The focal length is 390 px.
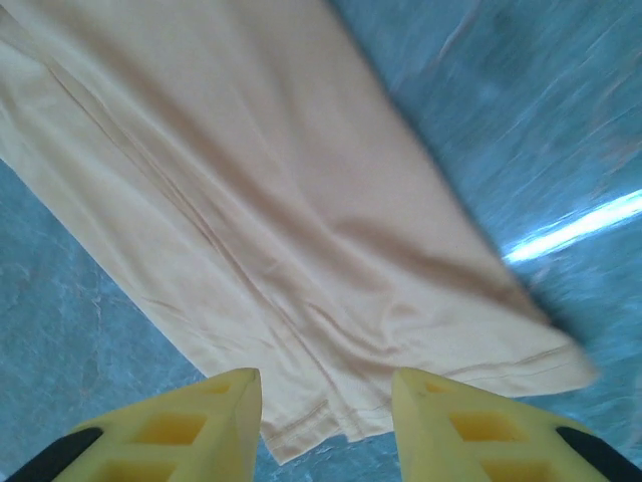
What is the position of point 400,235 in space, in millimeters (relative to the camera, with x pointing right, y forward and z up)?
(35, 180, 1)

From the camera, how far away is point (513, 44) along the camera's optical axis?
134 millimetres

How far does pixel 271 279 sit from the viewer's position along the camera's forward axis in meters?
0.22

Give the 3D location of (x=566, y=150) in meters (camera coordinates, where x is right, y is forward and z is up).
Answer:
(0.088, 0.143, 0.032)

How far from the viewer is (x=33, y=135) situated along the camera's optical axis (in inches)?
9.17

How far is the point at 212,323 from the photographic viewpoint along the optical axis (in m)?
0.25

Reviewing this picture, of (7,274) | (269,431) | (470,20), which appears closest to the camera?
(470,20)

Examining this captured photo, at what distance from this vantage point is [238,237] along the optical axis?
213 millimetres

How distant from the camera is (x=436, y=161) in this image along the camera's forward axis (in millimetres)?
160

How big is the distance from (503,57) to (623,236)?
82 mm

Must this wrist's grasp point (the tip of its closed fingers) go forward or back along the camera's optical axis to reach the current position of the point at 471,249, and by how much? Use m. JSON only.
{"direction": "forward", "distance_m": 0.078}

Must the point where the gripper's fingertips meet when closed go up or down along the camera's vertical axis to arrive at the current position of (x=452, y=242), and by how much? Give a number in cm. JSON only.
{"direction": "up", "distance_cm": 3.3}

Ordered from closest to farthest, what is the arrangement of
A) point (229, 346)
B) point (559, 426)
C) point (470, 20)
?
point (559, 426)
point (470, 20)
point (229, 346)

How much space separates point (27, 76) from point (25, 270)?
0.513ft

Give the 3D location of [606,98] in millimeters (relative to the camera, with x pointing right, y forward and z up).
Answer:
(96, 132, 47)

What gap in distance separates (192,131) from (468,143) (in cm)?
13.0

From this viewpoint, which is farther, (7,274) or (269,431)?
(7,274)

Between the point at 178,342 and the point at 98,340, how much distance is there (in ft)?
0.27

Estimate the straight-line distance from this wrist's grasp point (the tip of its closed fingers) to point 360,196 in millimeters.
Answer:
102

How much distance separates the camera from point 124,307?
27.5 centimetres

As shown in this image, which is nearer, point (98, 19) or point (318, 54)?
point (318, 54)

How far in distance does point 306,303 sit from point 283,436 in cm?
12.2

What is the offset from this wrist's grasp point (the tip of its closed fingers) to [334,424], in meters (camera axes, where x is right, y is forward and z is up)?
(0.006, 0.158, -0.085)

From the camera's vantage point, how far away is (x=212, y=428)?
64 millimetres

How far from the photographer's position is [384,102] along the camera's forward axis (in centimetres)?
15.7

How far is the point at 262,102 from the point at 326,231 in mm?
66

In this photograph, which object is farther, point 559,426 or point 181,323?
point 181,323
